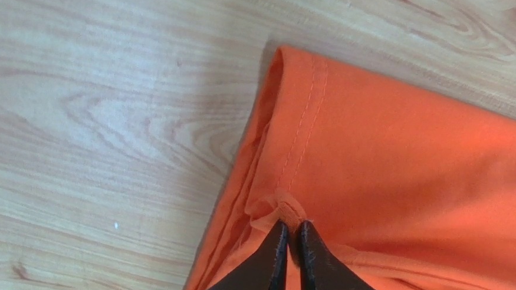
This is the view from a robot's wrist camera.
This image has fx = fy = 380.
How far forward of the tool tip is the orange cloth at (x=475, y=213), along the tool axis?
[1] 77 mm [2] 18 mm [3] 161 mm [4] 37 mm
[4] 37 mm
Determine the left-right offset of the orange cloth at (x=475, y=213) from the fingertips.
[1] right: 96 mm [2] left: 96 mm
[1] right: 96 mm
